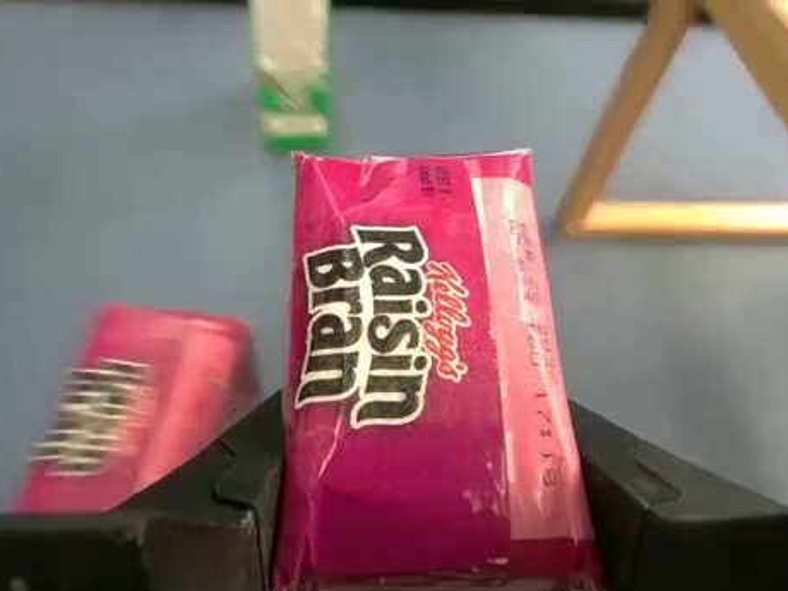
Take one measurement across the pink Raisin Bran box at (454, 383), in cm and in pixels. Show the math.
Actual size ≈ 3.7 cm
Opposite edges: (289, 386), (563, 382)
Size in pixels = √((563 - 289)² + (386 - 382)²) = 274 px
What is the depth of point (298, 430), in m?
0.072
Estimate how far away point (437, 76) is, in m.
0.418
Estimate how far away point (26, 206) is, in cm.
32.9
